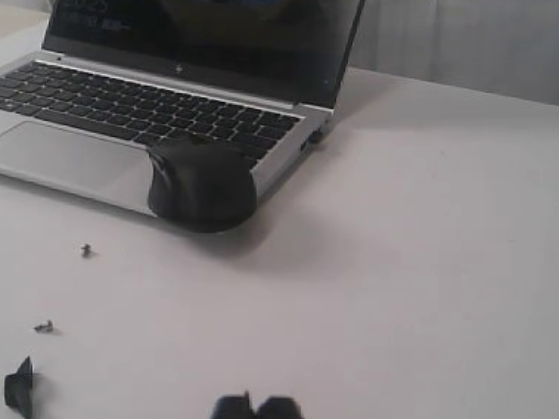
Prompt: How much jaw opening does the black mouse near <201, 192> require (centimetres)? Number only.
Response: 6.4

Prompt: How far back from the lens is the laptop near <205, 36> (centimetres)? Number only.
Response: 64.0

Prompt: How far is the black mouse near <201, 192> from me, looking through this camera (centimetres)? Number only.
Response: 44.0

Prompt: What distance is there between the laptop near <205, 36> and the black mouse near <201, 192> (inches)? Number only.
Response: 9.9

